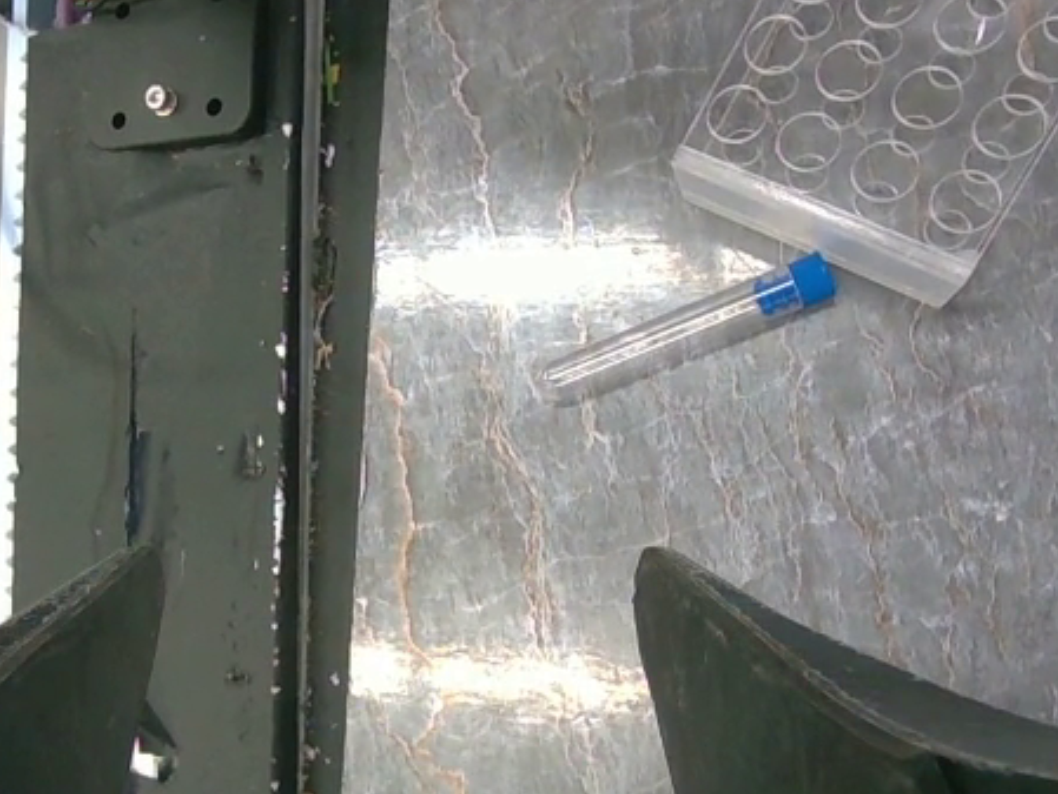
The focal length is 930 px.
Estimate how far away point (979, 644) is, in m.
0.237
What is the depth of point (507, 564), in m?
0.284
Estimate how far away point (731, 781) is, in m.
0.106
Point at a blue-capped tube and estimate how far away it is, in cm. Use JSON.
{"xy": [745, 309], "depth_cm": 26.0}
